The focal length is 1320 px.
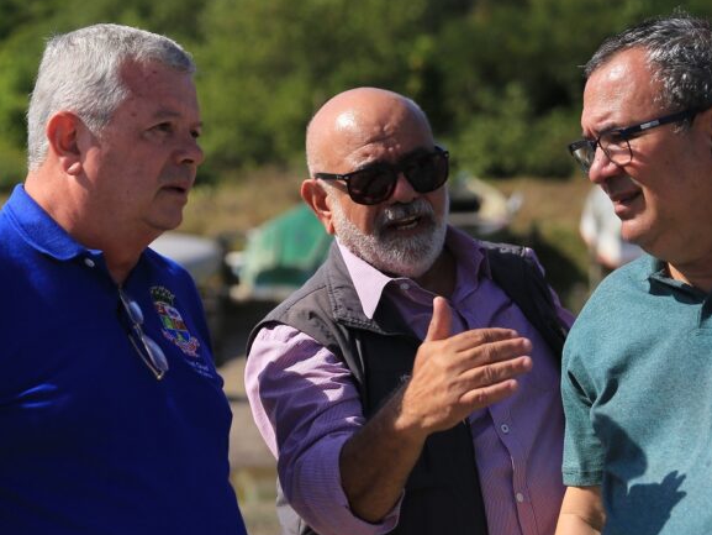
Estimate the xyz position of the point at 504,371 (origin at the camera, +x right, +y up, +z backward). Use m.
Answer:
(0.32, -0.22, -2.82)

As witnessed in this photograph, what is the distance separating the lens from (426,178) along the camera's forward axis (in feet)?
11.8

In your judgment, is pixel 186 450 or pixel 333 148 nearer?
pixel 186 450

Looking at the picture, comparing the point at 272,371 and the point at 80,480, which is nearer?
the point at 80,480

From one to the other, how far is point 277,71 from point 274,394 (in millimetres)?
36434

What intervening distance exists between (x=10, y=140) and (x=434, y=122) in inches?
705

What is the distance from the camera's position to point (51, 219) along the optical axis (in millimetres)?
2863

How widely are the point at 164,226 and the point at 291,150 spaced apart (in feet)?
107

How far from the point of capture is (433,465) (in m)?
3.33

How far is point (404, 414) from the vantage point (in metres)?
2.98

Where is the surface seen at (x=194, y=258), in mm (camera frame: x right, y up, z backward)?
(-2033, 109, -16594)

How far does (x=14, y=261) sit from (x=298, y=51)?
36742 mm

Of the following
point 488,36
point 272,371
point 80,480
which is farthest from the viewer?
point 488,36

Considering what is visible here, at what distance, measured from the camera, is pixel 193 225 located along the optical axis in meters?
23.1

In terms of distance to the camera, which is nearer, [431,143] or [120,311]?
[120,311]

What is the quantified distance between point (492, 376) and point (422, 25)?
44.3 m

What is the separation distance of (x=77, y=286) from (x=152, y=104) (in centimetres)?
44

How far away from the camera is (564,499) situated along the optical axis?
304 centimetres

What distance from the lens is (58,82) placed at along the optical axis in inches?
115

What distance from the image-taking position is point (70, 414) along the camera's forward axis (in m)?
2.67

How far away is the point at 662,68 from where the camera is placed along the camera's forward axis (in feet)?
8.89

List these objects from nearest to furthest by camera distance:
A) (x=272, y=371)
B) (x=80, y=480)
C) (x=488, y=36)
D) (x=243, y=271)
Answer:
1. (x=80, y=480)
2. (x=272, y=371)
3. (x=243, y=271)
4. (x=488, y=36)

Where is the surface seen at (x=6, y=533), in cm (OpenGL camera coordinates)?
(-70, -53, -263)
